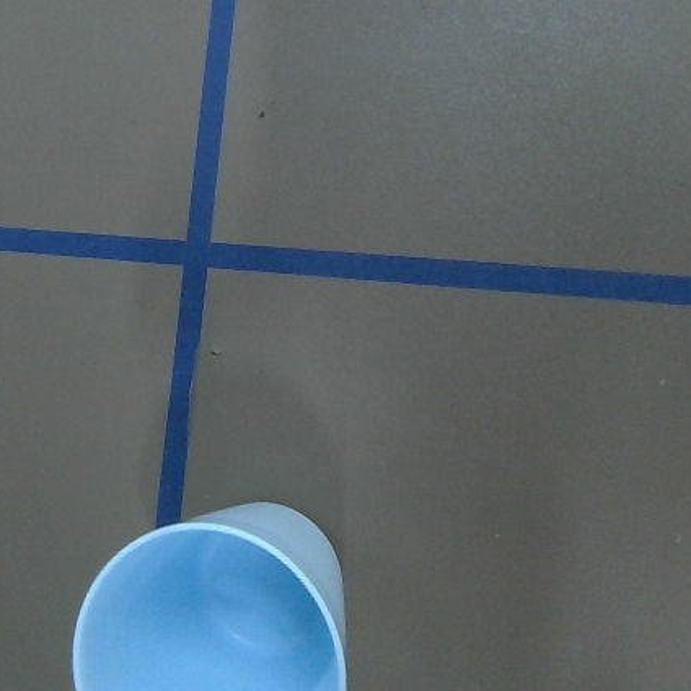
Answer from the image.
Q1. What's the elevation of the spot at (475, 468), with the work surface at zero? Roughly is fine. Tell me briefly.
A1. It's 0 cm up.

